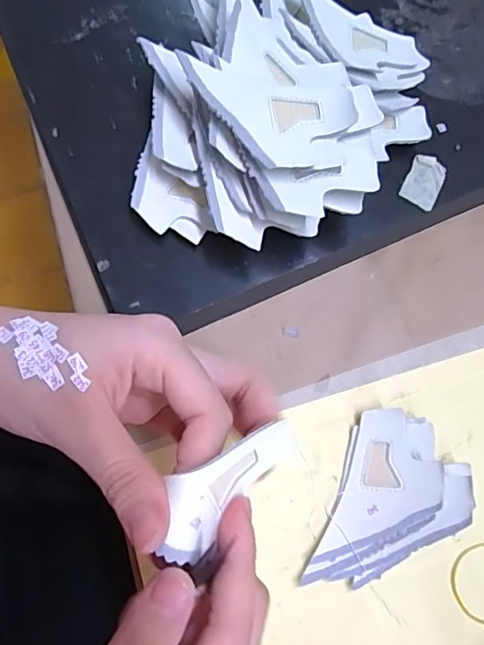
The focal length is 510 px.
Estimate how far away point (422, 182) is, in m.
0.292
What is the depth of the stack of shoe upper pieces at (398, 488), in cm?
26.3
